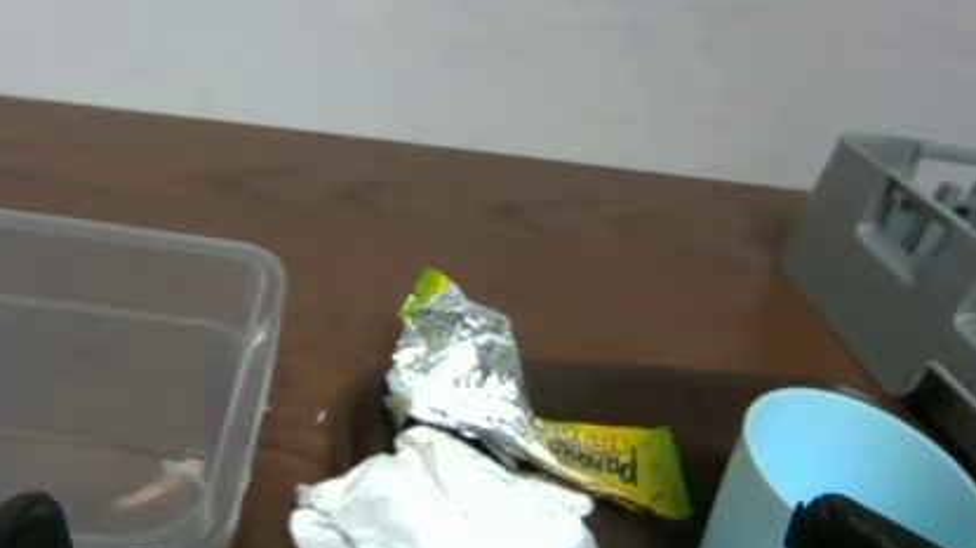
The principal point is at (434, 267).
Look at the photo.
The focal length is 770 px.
[request] If the camera's axes are x forward, y left, z up, what are the coordinates of the blue cup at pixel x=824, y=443 relative to the camera, in cm?
[reply] [27.5, -14.0, -6.4]
